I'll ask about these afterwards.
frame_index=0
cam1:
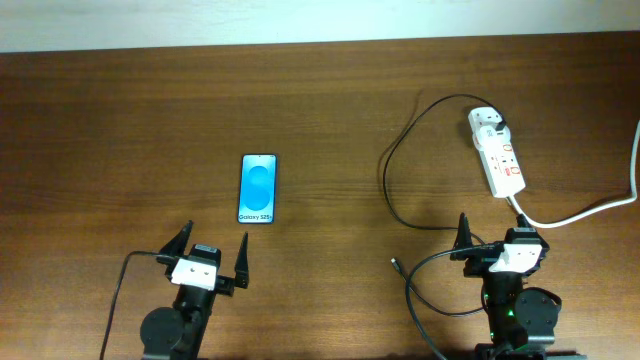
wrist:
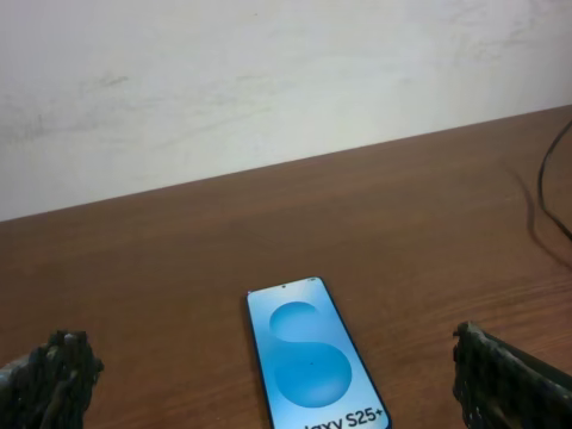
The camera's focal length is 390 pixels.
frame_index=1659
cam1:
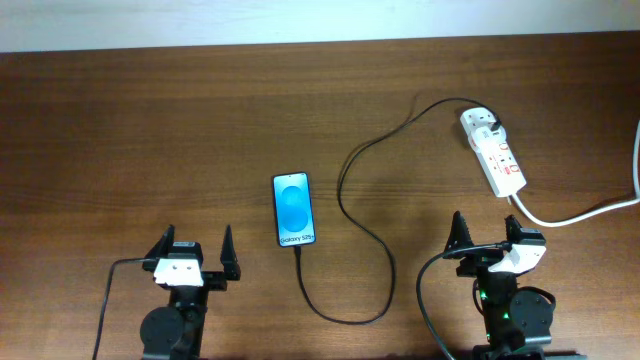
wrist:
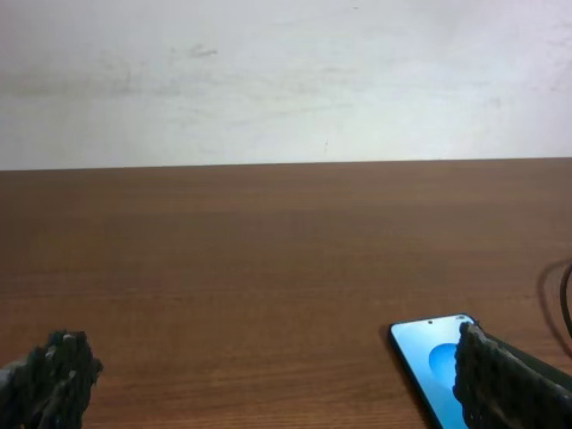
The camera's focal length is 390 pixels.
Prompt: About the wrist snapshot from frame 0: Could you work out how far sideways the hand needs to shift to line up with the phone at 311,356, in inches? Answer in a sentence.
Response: The lateral shift required before the jaws line up with the phone at 311,356 is 1.0 inches right.

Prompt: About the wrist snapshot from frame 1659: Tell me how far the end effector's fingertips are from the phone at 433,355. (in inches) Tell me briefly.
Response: Distance from the fingertips to the phone at 433,355: 9.5 inches.

